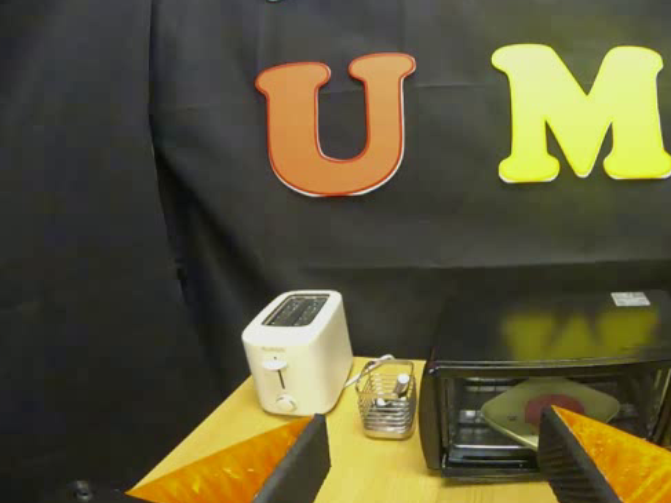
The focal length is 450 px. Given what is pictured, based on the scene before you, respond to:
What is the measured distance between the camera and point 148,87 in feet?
2.54

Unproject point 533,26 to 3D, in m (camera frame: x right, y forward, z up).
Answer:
(0.332, 0.633, 0.462)

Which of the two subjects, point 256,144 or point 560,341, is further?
point 256,144

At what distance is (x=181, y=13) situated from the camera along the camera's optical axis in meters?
0.76

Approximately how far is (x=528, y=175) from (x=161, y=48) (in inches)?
31.01

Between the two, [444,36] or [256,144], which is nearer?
[444,36]

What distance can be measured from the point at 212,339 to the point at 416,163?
23.98 inches

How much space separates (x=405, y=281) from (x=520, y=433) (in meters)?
0.41

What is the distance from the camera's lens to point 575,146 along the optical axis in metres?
0.66

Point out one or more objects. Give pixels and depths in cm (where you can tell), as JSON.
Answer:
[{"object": "white toaster", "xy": [296, 352], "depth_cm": 56.8}, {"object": "small wire basket", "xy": [387, 400]}, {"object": "black electric oven", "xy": [572, 356], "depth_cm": 37.0}]

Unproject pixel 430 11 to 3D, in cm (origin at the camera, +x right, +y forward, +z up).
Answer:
(15.0, 68.2, 49.9)

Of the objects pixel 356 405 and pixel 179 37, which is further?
pixel 179 37

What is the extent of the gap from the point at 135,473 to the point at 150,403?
18.5 cm

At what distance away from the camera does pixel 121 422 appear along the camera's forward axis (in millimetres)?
735

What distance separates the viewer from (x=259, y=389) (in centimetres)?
61.0

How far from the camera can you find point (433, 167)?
0.74 m

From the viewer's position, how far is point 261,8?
772mm

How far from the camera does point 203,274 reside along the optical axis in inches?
35.78
